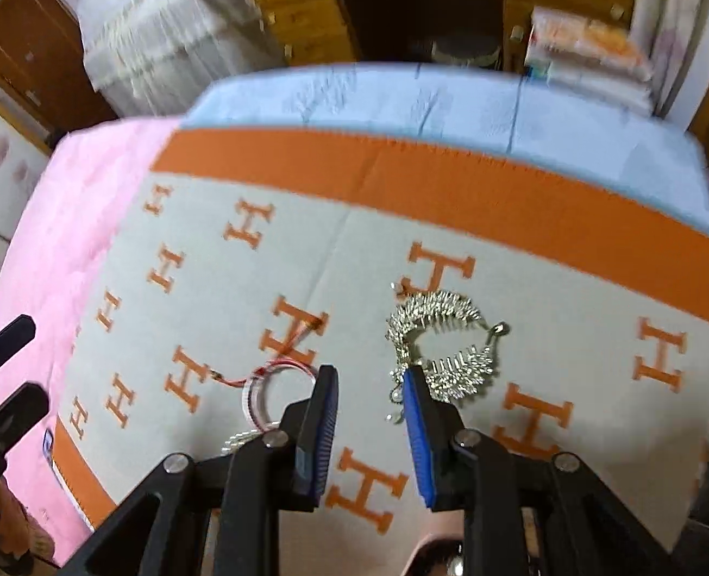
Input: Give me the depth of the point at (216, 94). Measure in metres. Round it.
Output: The camera is 0.41 m from the point at (216, 94).
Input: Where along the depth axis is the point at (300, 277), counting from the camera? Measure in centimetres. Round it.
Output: It's about 25 cm away.
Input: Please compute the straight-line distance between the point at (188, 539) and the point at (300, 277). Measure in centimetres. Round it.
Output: Close to 21 cm.
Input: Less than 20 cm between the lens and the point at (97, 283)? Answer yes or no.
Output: No
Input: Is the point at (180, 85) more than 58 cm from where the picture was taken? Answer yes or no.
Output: Yes
